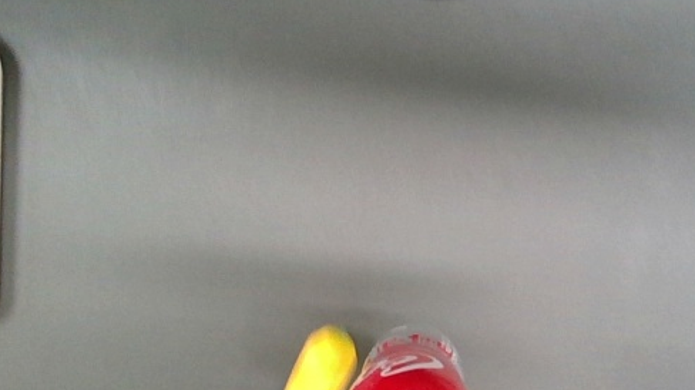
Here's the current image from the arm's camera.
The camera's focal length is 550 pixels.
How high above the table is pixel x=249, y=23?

0.0 inches.

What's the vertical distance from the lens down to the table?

18.3 inches.

